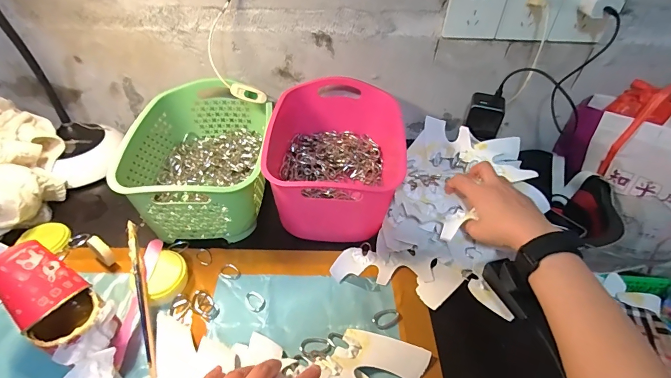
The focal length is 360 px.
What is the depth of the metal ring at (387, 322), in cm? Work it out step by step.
Edges: (371, 319), (399, 319)
Actual span ≈ 3.6 cm
Apparent span = 399 - 371 = 28 px
Depth = focal length * actual span / apparent span = 360 * 3.6 / 28 = 46.3 cm
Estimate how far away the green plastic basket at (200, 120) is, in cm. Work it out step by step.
Edges: (106, 179), (265, 179)
Actual span ≈ 25.0 cm
Apparent span = 265 - 106 = 159 px
Depth = focal length * actual span / apparent span = 360 * 25.0 / 159 = 56.6 cm
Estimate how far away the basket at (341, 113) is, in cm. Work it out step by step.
Edges: (333, 76), (333, 242)
Actual span ≈ 26.7 cm
Apparent span = 242 - 76 = 166 px
Depth = focal length * actual span / apparent span = 360 * 26.7 / 166 = 57.9 cm
